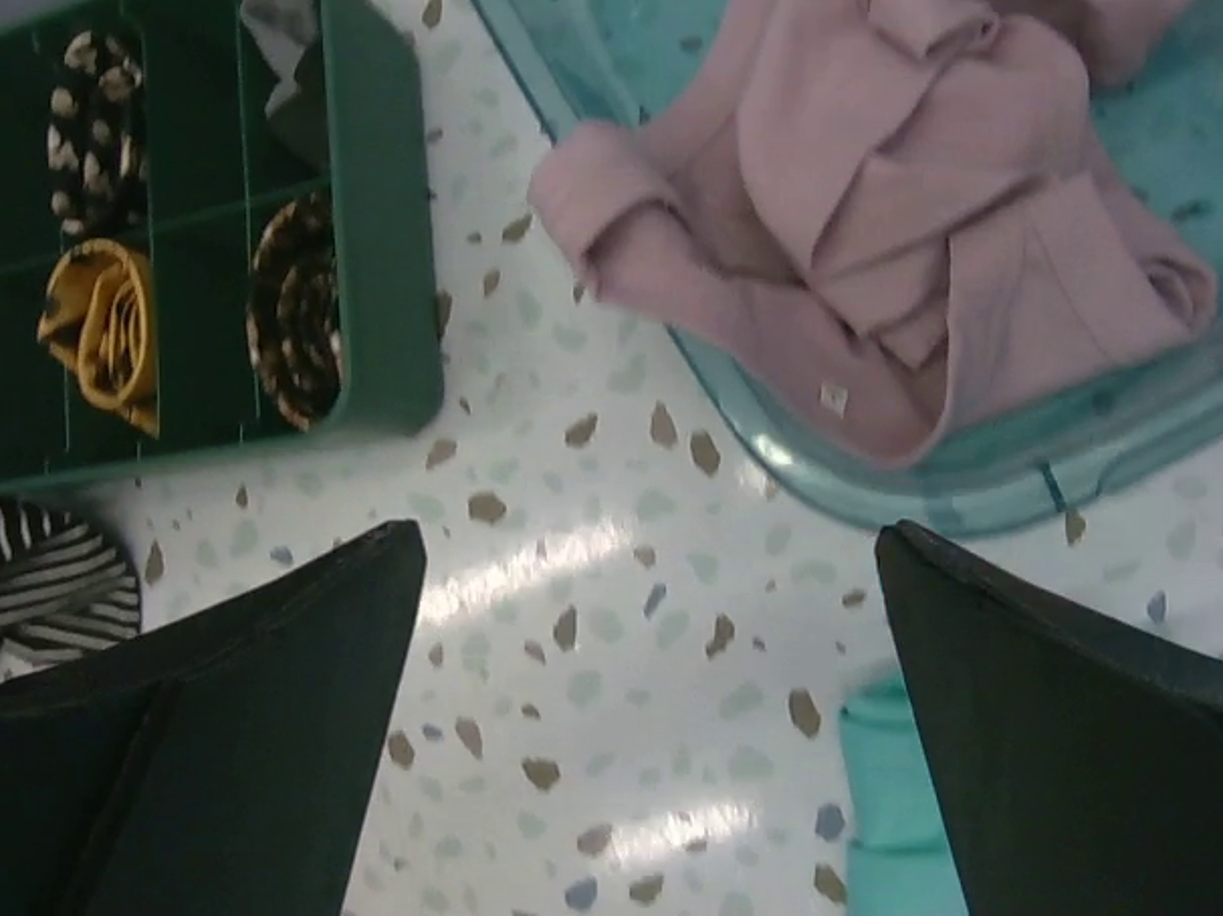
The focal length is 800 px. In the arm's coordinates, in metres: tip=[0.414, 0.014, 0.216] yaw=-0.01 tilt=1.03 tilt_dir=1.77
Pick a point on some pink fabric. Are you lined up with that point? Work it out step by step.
Pink fabric: at (876, 204)
Where the gripper would land if lowered vertically: (806, 538)
Gap right in the picture ≈ 0.038 m
Gap up in the picture ≈ 0.117 m
Picture right, in the arm's axes = (cos(yaw), sin(yaw)) = (cos(-0.01), sin(-0.01)) = (1.000, -0.010)
Picture up, in the arm's axes = (-sin(yaw), cos(yaw)) = (0.010, 1.000)
Move = gap right · picture right + gap up · picture up = 0.038 · (1.000, -0.010) + 0.117 · (0.010, 1.000) = (0.039, 0.117) m
New position = tip + move = (0.414, 0.014) + (0.039, 0.117) = (0.453, 0.131) m
Distance to move = √(0.039² + 0.117²) = 0.123 m
Lined up (within 0.02 m)? 0.123 ≥ 0.02, so no
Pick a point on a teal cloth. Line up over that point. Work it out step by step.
Teal cloth: at (901, 874)
Where the gripper would land if lowered vertically: (806, 538)
Gap right in the picture ≈ 0.036 m
Gap up in the picture ≈ -0.126 m
Picture right, in the arm's axes = (cos(yaw), sin(yaw)) = (cos(-0.01), sin(-0.01)) = (1.000, -0.010)
Picture up, in the arm's axes = (-sin(yaw), cos(yaw)) = (0.010, 1.000)
Move = gap right · picture right + gap up · picture up = 0.036 · (1.000, -0.010) + (-0.126) · (0.010, 1.000) = (0.035, -0.126) m
New position = tip + move = (0.414, 0.014) + (0.035, -0.126) = (0.449, -0.112) m
Distance to move = √(0.035² + (-0.126)²) = 0.131 m
Lined up to begin with (within 0.02 m)? 0.131 ≥ 0.02, so no
